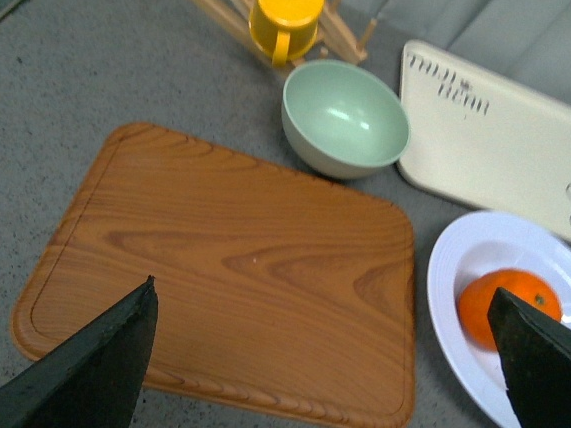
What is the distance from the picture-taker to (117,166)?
1.114ft

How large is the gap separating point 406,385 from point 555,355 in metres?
0.27

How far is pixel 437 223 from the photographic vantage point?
432 millimetres

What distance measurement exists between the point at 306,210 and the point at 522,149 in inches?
14.54

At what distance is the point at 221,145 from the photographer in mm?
384

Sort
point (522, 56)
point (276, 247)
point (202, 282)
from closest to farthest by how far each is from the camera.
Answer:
point (202, 282) → point (276, 247) → point (522, 56)

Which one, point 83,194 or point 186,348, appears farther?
point 83,194

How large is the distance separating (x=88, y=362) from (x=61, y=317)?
0.23 meters

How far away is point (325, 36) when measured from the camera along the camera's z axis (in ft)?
1.73

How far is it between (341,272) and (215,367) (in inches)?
5.32

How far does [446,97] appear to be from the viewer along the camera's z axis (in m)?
0.56

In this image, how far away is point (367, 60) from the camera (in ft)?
1.82

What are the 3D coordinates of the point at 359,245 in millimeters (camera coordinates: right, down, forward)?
(69, 29, 372)

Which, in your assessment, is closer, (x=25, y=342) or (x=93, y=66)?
(x=25, y=342)

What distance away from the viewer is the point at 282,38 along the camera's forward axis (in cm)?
39.5

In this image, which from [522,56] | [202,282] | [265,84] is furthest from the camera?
[522,56]

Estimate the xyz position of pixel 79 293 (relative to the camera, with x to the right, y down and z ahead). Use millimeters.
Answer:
(-144, 56, 276)

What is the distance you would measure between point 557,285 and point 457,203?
0.426 ft

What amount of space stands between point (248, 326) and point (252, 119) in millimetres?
227

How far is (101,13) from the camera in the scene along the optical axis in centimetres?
44.7

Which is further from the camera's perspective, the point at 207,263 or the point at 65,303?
the point at 207,263

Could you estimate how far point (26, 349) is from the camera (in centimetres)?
24.9

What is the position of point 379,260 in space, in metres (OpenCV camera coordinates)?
(0.087, 0.043, 0.370)
